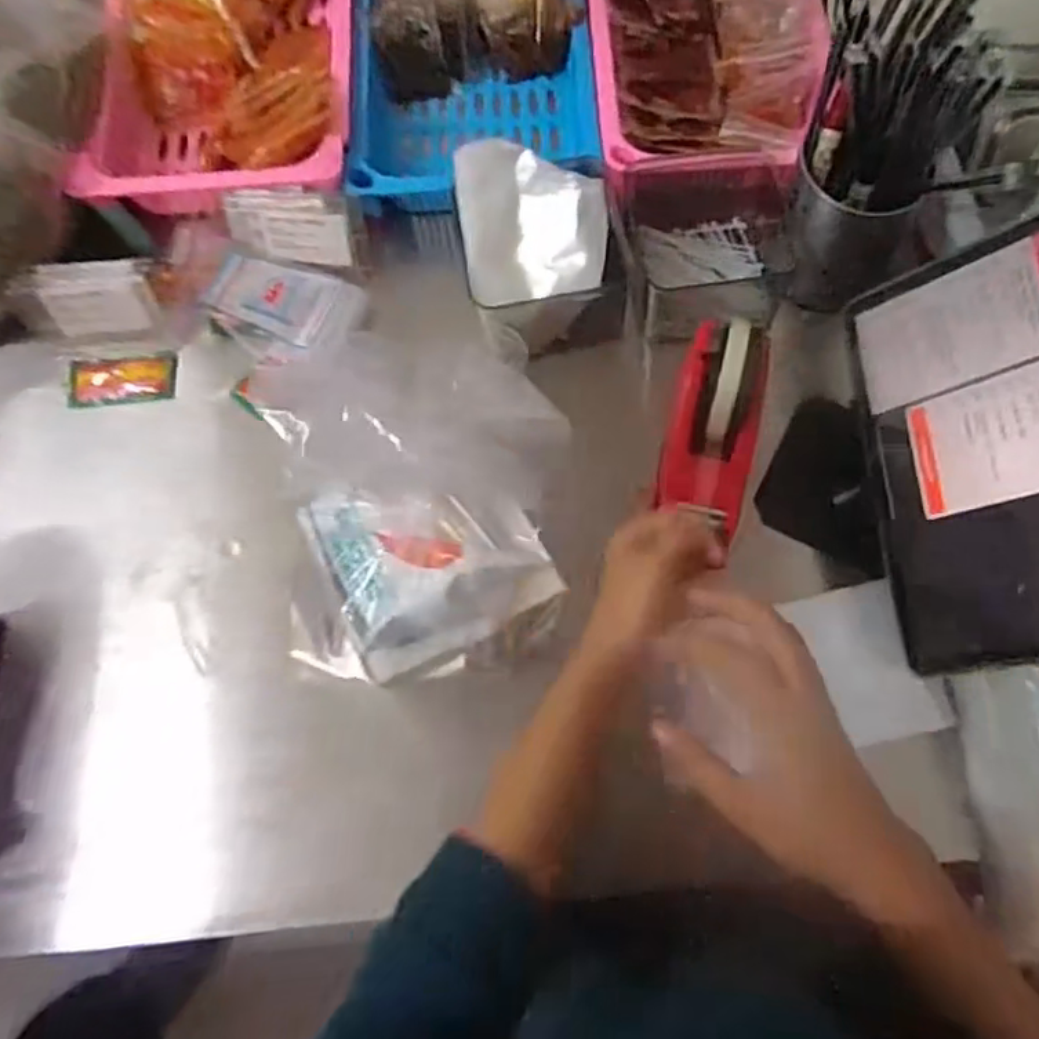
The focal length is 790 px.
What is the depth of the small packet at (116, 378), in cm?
59.6
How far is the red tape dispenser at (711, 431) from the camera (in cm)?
53.0
